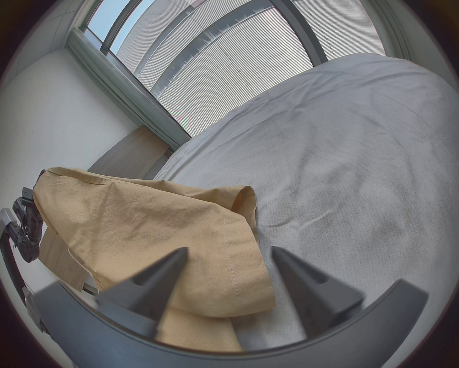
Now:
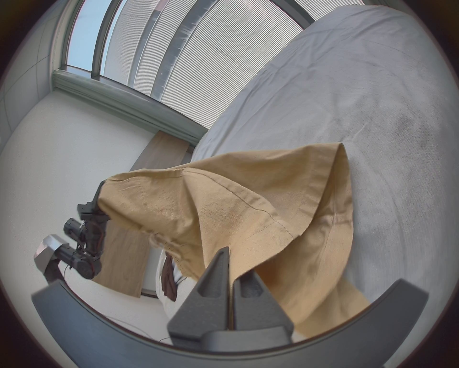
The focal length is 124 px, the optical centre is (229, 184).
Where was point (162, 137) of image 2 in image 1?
[144, 132]
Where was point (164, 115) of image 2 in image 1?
[152, 111]
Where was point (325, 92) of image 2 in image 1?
[299, 143]
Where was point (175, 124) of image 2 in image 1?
[160, 123]
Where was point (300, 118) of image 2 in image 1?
[257, 169]
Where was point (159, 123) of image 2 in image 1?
[146, 117]
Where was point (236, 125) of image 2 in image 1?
[208, 147]
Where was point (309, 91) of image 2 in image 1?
[283, 136]
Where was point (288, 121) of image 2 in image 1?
[245, 166]
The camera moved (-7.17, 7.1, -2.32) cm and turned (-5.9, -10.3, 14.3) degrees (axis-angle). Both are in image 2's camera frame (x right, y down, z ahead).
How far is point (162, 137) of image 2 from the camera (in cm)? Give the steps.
Same point in image 1: (144, 132)
Lens distortion: too large to triangulate
Depth: about 120.3 cm
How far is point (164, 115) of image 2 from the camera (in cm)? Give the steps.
Same point in image 1: (152, 111)
Lens distortion: too large to triangulate
Depth: about 104.8 cm
